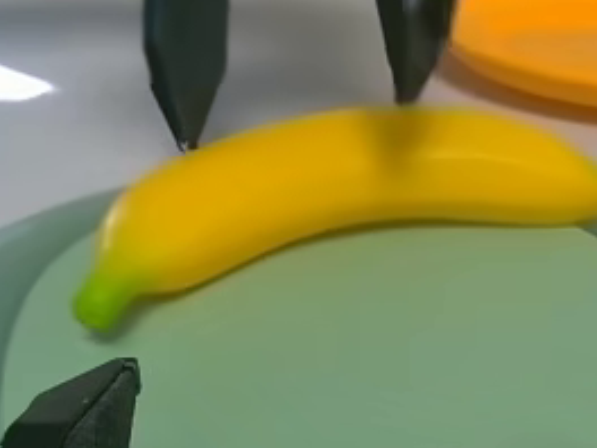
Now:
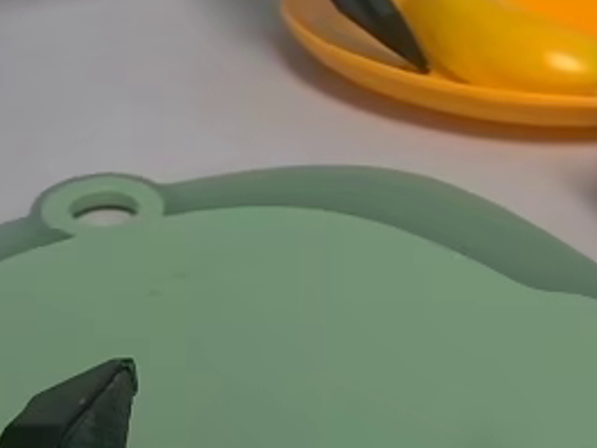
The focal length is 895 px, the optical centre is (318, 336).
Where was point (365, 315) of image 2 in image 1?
[457, 257]
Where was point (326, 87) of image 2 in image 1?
[459, 81]
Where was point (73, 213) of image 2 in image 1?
hidden
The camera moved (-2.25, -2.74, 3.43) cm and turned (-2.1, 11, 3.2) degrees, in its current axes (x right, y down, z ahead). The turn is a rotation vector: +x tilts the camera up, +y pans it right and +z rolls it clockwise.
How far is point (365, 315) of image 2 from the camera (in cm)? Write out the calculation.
In image 1: (457, 257)
Lens distortion: small
With the camera's turn undone = (457, 257) rotated by (2.1, -11, -3.2) degrees = (279, 222)
Disparity in y = 222 - 315 = -93 px
Pixels from centre = 222 - 336 = -114 px
Depth = (focal length * move down - pixels from centre * move ahead) / disparity = (895 * (-2.74) - (-114) * 3.43) / (-93) = (-2452.3 - (-391.02)) / (-93) = -2061.28 / (-93) = 22.2 cm
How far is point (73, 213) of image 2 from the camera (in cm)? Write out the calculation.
In image 1: hidden, so can't triangulate
Estimated depth: about 26.0 cm
